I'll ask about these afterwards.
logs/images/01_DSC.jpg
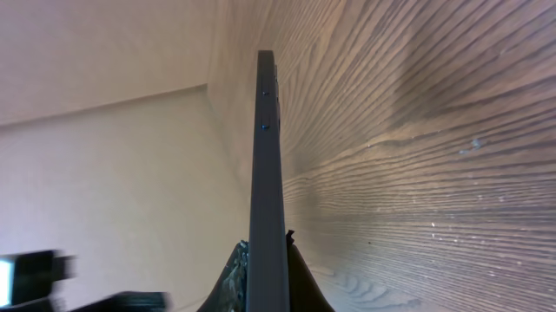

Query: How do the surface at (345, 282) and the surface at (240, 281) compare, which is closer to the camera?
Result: The surface at (240, 281)
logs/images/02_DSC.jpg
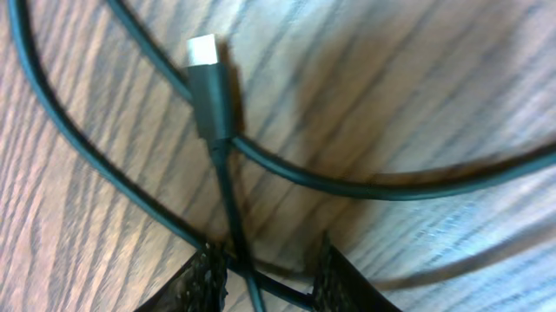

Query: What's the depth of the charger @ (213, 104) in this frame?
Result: 3.2 inches
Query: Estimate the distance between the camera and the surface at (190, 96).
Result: 3.4 inches
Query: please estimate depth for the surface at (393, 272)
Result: 3.7 inches
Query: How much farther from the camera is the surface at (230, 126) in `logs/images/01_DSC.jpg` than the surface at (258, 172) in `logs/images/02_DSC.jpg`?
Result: 27.1 inches
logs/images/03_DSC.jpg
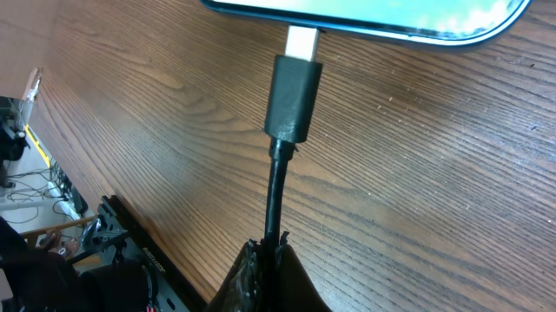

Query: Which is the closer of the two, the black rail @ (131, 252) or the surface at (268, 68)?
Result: The surface at (268, 68)
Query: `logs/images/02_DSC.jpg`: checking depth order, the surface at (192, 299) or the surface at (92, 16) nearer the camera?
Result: The surface at (192, 299)
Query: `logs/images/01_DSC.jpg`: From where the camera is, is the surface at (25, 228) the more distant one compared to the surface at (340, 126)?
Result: Yes
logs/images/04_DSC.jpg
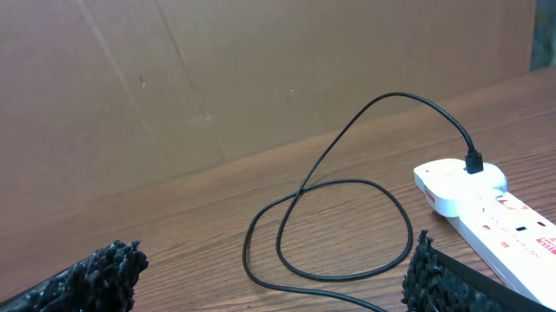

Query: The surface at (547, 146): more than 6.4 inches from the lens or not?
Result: Yes
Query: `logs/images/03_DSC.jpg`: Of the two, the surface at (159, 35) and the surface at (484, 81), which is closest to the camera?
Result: The surface at (484, 81)
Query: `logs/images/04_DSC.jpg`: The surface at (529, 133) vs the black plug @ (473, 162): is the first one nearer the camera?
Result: No
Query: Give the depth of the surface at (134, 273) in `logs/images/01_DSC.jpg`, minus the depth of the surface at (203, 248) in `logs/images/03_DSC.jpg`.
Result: 17.7 inches
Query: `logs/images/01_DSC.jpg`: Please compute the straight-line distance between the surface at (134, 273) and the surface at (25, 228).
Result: 11.9 inches
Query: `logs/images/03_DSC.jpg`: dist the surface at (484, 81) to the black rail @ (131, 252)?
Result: 16.1 inches
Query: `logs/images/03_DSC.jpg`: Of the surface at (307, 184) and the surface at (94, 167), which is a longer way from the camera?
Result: The surface at (94, 167)
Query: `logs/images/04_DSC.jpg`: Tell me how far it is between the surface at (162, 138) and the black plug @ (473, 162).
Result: 22.9 inches
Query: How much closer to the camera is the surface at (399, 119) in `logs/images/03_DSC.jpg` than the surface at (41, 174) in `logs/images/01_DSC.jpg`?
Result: 21.5 inches
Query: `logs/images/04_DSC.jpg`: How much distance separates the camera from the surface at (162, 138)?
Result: 25.1 inches
